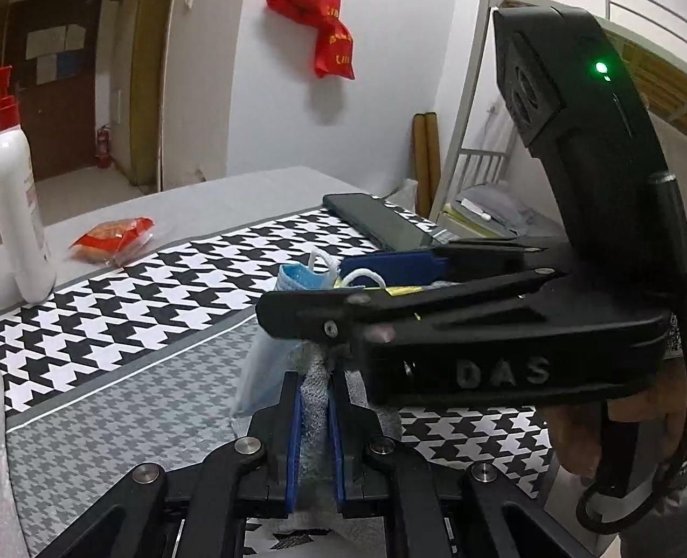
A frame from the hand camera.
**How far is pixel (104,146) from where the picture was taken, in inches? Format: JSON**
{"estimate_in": 100.5}

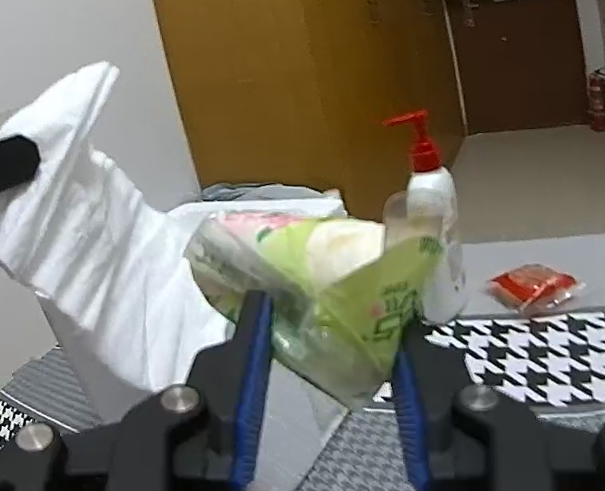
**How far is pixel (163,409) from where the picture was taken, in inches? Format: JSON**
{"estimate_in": 3.2}

